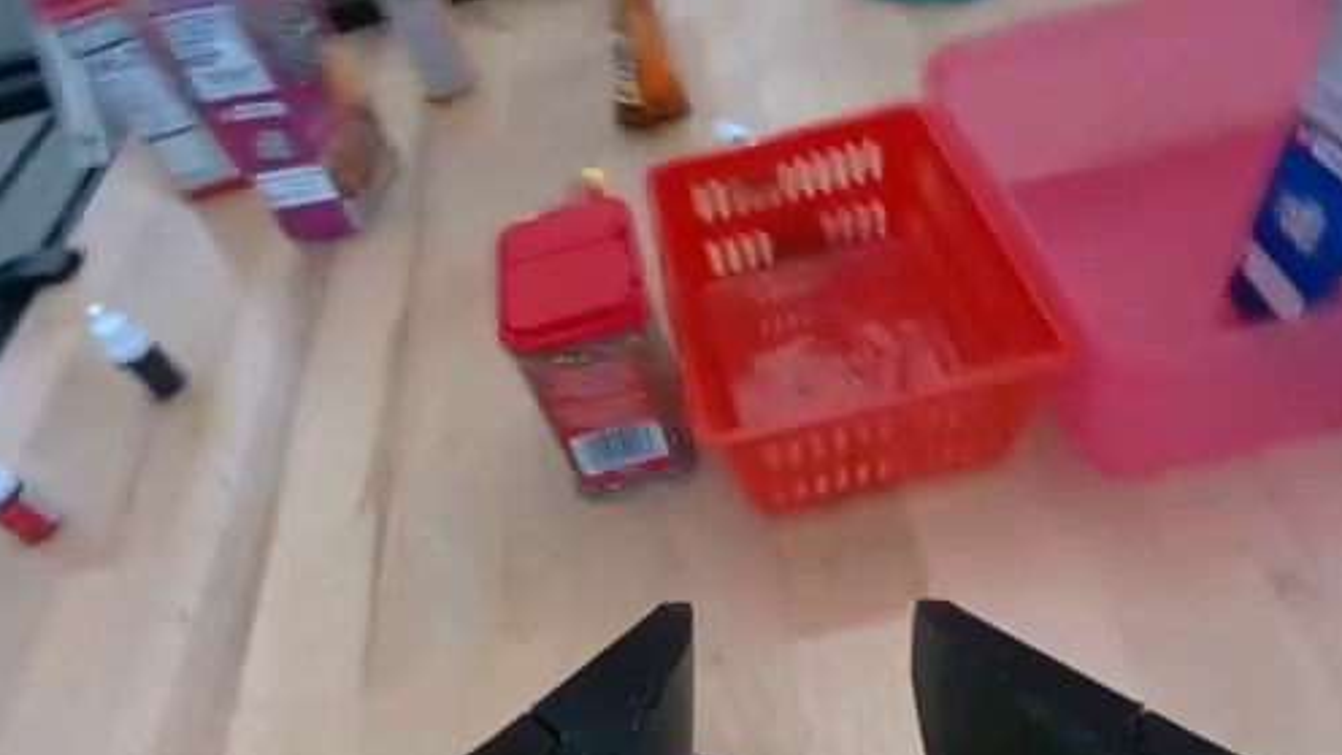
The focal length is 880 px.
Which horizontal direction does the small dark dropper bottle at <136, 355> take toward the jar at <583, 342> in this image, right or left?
right
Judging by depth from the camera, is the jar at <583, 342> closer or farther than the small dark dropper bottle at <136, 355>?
closer
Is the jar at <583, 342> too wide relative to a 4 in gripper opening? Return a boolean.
false
